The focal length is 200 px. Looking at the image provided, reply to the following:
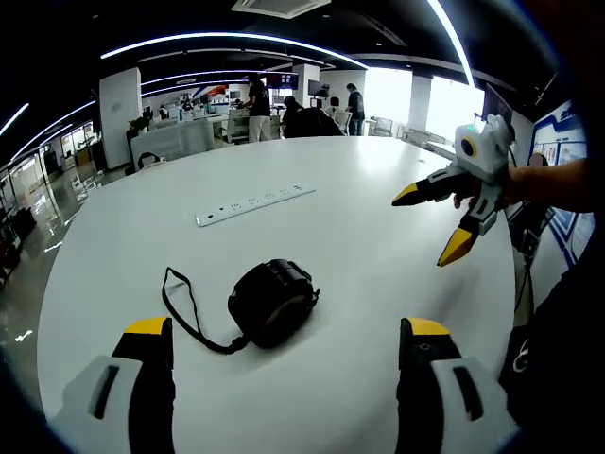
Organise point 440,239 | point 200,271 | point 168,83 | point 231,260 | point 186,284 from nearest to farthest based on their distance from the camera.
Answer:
point 186,284 → point 200,271 → point 231,260 → point 440,239 → point 168,83

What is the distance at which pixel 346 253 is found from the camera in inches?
12.57

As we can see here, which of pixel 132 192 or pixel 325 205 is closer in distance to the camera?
pixel 325 205

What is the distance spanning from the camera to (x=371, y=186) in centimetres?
55.7

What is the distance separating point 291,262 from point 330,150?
810mm

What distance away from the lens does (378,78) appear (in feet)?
14.005

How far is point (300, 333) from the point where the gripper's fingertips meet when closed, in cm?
11.0

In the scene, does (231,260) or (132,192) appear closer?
(231,260)

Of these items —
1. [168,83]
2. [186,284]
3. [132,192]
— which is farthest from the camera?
[168,83]

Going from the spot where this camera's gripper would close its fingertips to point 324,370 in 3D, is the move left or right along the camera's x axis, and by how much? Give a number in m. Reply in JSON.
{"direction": "right", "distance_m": 0.027}

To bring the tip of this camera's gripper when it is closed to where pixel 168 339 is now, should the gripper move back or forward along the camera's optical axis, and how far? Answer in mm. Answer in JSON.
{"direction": "back", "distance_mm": 41}

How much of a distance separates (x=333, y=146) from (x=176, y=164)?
0.762 meters

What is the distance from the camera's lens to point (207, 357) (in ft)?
0.559

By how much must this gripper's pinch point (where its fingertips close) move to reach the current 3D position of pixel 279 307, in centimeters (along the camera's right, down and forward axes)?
(-1.8, 1.1, 4.8)

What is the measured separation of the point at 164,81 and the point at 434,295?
705.9 cm

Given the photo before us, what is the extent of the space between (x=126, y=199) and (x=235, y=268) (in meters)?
0.499

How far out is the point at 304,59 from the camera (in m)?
4.259

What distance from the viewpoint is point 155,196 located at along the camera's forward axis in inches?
18.19

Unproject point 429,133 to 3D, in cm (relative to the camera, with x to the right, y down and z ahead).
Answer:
(344.6, -242.8, 385.6)

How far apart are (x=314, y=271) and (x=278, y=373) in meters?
0.153

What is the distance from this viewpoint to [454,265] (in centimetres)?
29.4

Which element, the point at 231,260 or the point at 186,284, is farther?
the point at 231,260

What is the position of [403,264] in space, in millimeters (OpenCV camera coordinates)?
(182, 61, 299)

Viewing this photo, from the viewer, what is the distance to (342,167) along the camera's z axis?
2.212 feet

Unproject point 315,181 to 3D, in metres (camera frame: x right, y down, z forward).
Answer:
(0.055, -0.134, 0.555)

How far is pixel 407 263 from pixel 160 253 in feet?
1.416

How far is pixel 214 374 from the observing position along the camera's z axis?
0.509ft
